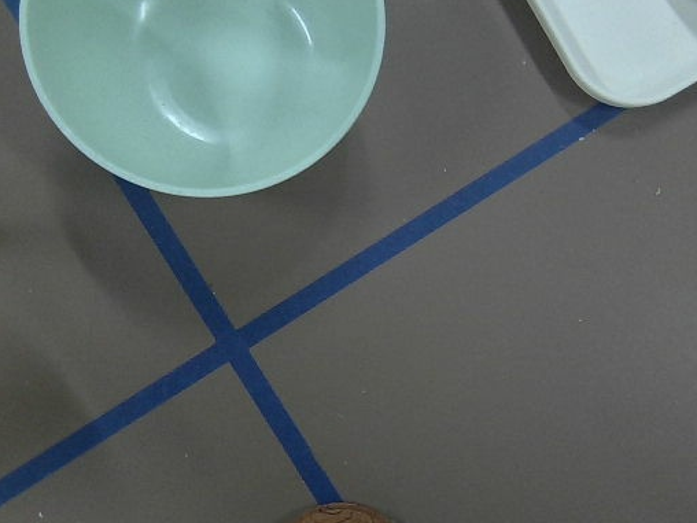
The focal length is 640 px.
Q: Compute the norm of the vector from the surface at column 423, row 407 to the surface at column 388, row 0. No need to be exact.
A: The real-world distance between the surface at column 423, row 407 and the surface at column 388, row 0 is approximately 19 cm.
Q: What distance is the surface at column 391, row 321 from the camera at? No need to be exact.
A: Relative to the camera, the surface at column 391, row 321 sits at a depth of 29 cm.
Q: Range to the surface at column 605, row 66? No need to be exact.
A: The distance between the lens and the surface at column 605, row 66 is 30 cm.
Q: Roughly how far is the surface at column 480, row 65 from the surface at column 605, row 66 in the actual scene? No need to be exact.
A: The 3D distance between the surface at column 480, row 65 and the surface at column 605, row 66 comes to 6 cm.
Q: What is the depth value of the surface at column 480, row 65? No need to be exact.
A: In camera coordinates, the surface at column 480, row 65 has a depth of 30 cm.
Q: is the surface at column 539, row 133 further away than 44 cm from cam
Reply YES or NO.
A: NO
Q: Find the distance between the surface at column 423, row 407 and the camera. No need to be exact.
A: Relative to the camera, the surface at column 423, row 407 sits at a depth of 29 cm.
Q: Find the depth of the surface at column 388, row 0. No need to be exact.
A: The surface at column 388, row 0 has a depth from the camera of 30 cm.
